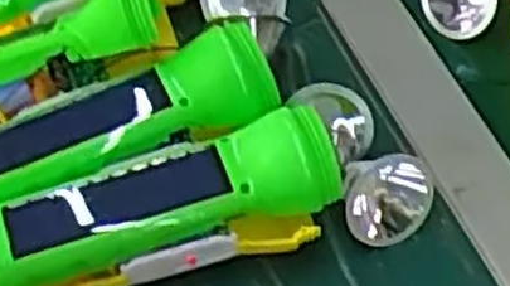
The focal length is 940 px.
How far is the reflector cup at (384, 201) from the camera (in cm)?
42.8
